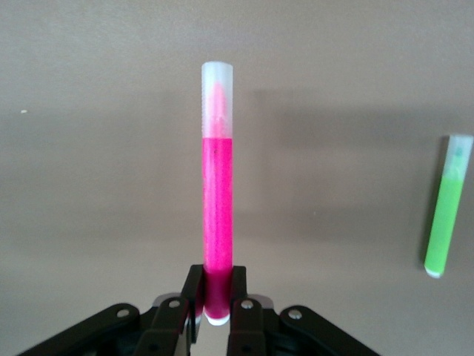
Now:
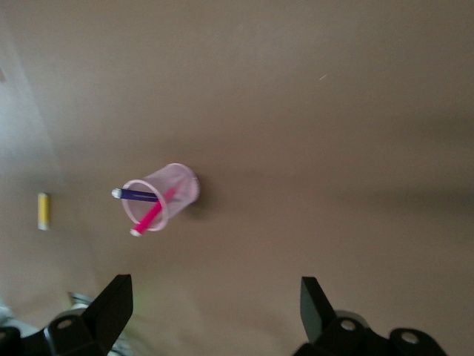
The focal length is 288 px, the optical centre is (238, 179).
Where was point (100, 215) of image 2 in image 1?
out of view
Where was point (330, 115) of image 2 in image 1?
[40, 172]
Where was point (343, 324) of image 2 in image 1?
on the gripper
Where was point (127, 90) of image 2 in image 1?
out of view
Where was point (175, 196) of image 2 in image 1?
out of view
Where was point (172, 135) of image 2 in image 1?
out of view
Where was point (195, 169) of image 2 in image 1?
out of view
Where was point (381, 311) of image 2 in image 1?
out of view
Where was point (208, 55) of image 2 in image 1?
out of view
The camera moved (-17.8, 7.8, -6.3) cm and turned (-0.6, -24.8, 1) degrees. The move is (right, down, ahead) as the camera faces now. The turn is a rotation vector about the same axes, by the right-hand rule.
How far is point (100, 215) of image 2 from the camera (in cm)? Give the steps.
Same point in image 1: out of view, so can't triangulate
Depth: about 69.0 cm
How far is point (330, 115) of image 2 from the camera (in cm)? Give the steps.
Same point in image 1: (40, 172)
Lens distortion: small
Corrected for the turn = (40, 172) rotated by (0.6, 24.8, -1) degrees = (189, 172)
Disparity in x = 189 - 330 = -141 px
Pixels from centre = 189 - 238 = -49 px
Depth = (focal length * move right - pixels from centre * move ahead) / disparity = (288 * (-17.8) - (-49) * (-6.3)) / (-141) = (-5126.4 - 308.7) / (-141) = -5435.1 / (-141) = 38.5 cm
